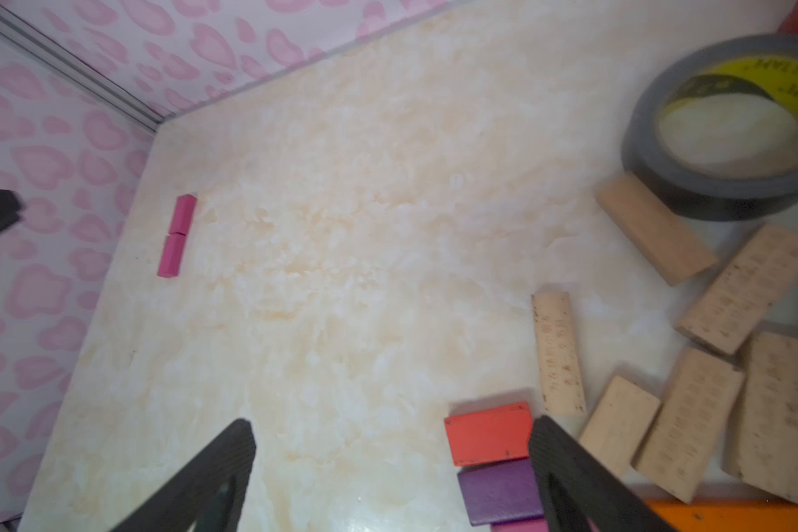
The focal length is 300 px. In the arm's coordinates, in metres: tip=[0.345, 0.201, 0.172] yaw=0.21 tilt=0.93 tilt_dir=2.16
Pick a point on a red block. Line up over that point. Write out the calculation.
Red block: at (488, 434)
Where the gripper would land: (477, 411)
Gap right in the picture ≈ 0.006 m
Gap up in the picture ≈ -0.014 m
Picture right, in the arm's axes = (cos(yaw), sin(yaw)) = (cos(0.21), sin(0.21)) = (0.978, 0.208)
Picture up, in the arm's axes = (-sin(yaw), cos(yaw)) = (-0.208, 0.978)
Move = gap right * picture right + gap up * picture up = 0.006 * (0.978, 0.208) + (-0.014) * (-0.208, 0.978) = (0.009, -0.012) m
Target = tip + move = (0.345, 0.201) + (0.009, -0.012) = (0.354, 0.189) m
Distance to move = sqrt(0.009^2 + (-0.012)^2) = 0.015 m
Lined up before moving (within 0.02 m)? 0.015 < 0.02, so yes
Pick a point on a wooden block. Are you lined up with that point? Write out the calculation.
Wooden block: at (654, 227)
Where the gripper would land: (477, 411)
Gap right in the picture ≈ 0.128 m
Gap up in the picture ≈ 0.109 m
Picture right, in the arm's axes = (cos(yaw), sin(yaw)) = (cos(0.21), sin(0.21)) = (0.978, 0.208)
Picture up, in the arm's axes = (-sin(yaw), cos(yaw)) = (-0.208, 0.978)
Move = gap right * picture right + gap up * picture up = 0.128 * (0.978, 0.208) + 0.109 * (-0.208, 0.978) = (0.103, 0.133) m
Target = tip + move = (0.345, 0.201) + (0.103, 0.133) = (0.448, 0.334) m
Distance to move = sqrt(0.103^2 + 0.133^2) = 0.168 m
Lined up (within 0.02 m)? 0.168 >= 0.02, so no
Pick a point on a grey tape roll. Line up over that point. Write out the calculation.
Grey tape roll: at (724, 133)
Where the gripper would land: (477, 411)
Gap right in the picture ≈ 0.185 m
Gap up in the picture ≈ 0.169 m
Picture right, in the arm's axes = (cos(yaw), sin(yaw)) = (cos(0.21), sin(0.21)) = (0.978, 0.208)
Picture up, in the arm's axes = (-sin(yaw), cos(yaw)) = (-0.208, 0.978)
Move = gap right * picture right + gap up * picture up = 0.185 * (0.978, 0.208) + 0.169 * (-0.208, 0.978) = (0.146, 0.204) m
Target = tip + move = (0.345, 0.201) + (0.146, 0.204) = (0.491, 0.405) m
Distance to move = sqrt(0.146^2 + 0.204^2) = 0.251 m
Lined up before moving (within 0.02 m)? 0.251 >= 0.02, so no
